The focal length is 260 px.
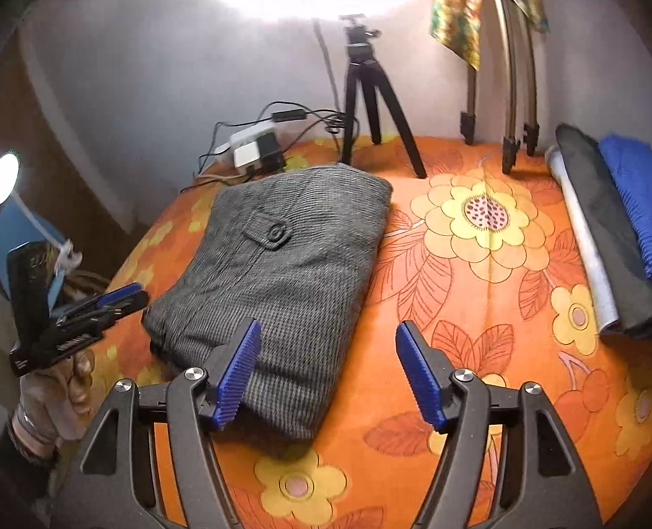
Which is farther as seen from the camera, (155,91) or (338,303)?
(155,91)

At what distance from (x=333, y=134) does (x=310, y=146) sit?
0.159ft

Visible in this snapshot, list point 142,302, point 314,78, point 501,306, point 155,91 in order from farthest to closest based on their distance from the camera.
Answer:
point 155,91 → point 314,78 → point 142,302 → point 501,306

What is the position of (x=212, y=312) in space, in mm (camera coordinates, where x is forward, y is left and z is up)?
(197, 95, -40)

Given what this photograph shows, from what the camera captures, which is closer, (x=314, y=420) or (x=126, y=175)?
(x=314, y=420)

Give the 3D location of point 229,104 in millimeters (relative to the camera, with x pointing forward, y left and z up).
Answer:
(435, 201, 334)

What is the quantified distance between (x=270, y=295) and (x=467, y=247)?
0.19 metres

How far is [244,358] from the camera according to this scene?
0.09 m

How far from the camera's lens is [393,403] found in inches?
6.56

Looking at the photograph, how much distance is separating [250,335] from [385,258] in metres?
0.17

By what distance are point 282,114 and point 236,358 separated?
425 mm

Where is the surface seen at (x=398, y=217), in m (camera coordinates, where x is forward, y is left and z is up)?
(0.273, -0.080, 0.052)

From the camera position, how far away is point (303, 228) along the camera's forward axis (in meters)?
0.22

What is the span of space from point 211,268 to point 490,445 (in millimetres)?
304

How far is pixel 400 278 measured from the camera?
0.23 m

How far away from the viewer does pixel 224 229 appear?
26.6 cm

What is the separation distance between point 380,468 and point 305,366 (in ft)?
0.32

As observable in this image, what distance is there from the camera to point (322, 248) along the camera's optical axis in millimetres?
202

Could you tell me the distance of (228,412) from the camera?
0.226ft

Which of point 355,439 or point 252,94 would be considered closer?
point 355,439

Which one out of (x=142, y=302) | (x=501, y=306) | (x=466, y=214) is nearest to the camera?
(x=501, y=306)

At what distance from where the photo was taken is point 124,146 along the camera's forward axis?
74.2 centimetres

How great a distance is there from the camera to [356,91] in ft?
0.80
